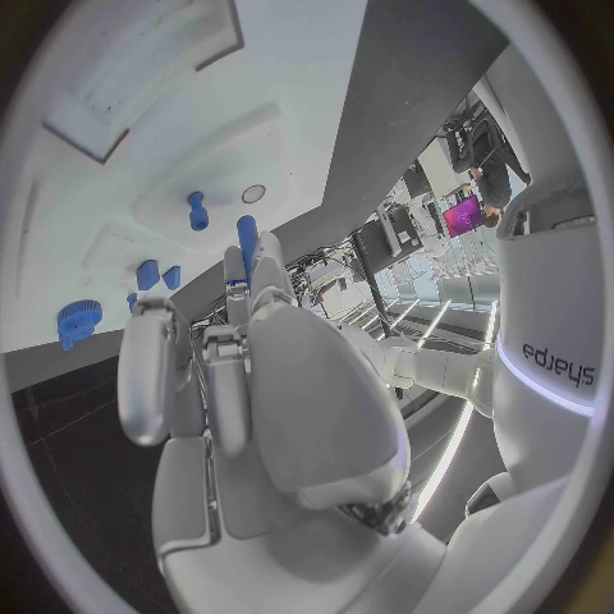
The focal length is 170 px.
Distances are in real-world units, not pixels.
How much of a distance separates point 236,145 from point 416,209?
303.7 centimetres

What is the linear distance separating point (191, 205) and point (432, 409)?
3.387 m

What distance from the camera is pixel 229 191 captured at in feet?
0.386

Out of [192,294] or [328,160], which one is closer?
[328,160]

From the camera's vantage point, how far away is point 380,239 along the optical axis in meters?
1.187

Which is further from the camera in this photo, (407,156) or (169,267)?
(407,156)

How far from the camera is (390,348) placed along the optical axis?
0.406 meters

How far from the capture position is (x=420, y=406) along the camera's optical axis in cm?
240.6

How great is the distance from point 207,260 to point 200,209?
0.410 feet

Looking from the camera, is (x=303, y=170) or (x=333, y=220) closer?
(x=303, y=170)

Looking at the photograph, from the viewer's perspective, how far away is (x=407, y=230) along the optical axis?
1.141m

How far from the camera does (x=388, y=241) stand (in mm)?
1121

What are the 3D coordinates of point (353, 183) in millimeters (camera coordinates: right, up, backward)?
(77, 144, -221)

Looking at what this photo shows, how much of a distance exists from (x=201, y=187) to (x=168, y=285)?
0.115 m

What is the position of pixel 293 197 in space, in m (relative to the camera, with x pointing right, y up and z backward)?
(-0.009, 0.100, -0.183)

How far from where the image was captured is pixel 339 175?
0.610 feet

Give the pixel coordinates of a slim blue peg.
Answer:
(244,239)

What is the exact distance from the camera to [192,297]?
0.328m
